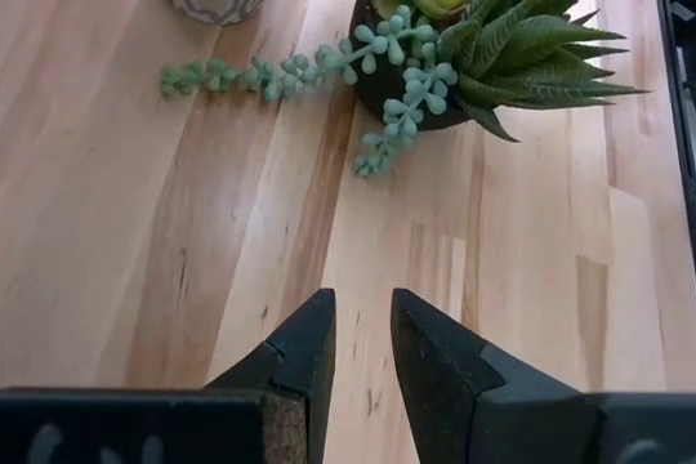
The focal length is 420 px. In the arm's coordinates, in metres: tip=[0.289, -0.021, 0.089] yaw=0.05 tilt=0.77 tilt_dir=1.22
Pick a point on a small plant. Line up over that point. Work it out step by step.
Small plant: at (505, 58)
Going straight down, the gripper lands at: (277, 344)
Offset right in the picture ≈ 0.077 m
Offset up in the picture ≈ 0.116 m
Picture right, in the arm's axes = (cos(yaw), sin(yaw)) = (cos(0.05), sin(0.05)) = (0.999, 0.050)
Picture up, in the arm's axes = (-sin(yaw), cos(yaw)) = (-0.050, 0.999)
Move = offset right × picture right + offset up × picture up = 0.077 × (0.999, 0.050) + 0.116 × (-0.050, 0.999) = (0.071, 0.120) m
New position = tip + move = (0.289, -0.021) + (0.071, 0.120) = (0.360, 0.099) m
Distance to move = √(0.071² + 0.120²) = 0.139 m
Lined up before the move (within 0.02 m)? 0.139 ≥ 0.02, so no
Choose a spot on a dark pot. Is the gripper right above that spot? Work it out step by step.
Dark pot: at (380, 85)
Going straight down, the gripper lands at: (277, 344)
Offset right in the picture ≈ 0.043 m
Offset up in the picture ≈ 0.133 m
Picture right, in the arm's axes = (cos(yaw), sin(yaw)) = (cos(0.05), sin(0.05)) = (0.999, 0.050)
Picture up, in the arm's axes = (-sin(yaw), cos(yaw)) = (-0.050, 0.999)
Move = offset right × picture right + offset up × picture up = 0.043 × (0.999, 0.050) + 0.133 × (-0.050, 0.999) = (0.036, 0.135) m
New position = tip + move = (0.289, -0.021) + (0.036, 0.135) = (0.325, 0.114) m
Distance to move = √(0.036² + 0.135²) = 0.140 m
Lined up (within 0.02 m)? 0.140 ≥ 0.02, so no
